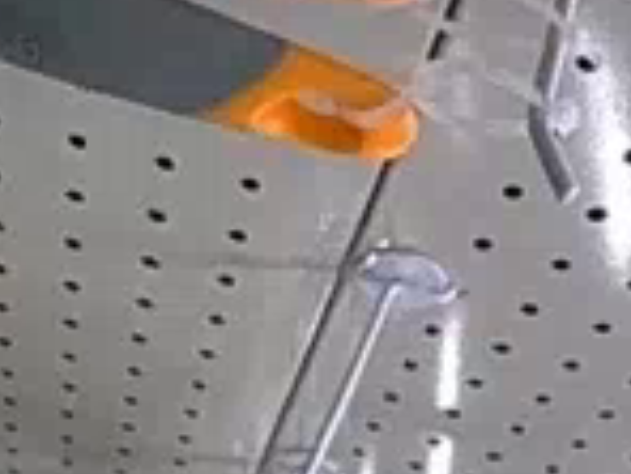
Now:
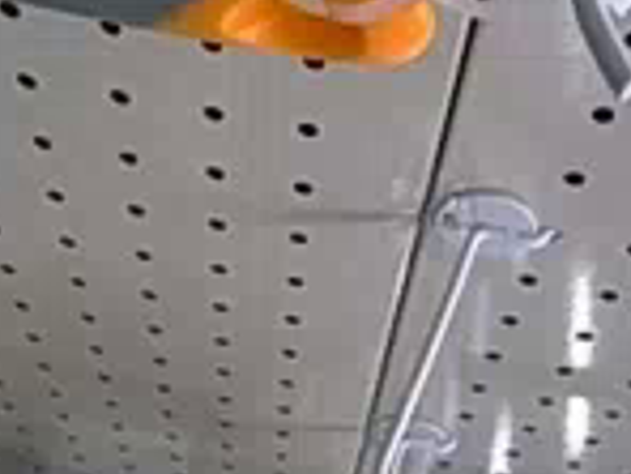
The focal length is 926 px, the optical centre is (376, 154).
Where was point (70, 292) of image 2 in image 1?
out of view
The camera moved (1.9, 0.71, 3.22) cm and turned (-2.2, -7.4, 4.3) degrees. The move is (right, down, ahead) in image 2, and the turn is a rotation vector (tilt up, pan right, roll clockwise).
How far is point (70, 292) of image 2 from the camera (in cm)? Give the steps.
Same point in image 1: out of view, so can't triangulate
Estimated depth ~ 37.6 cm
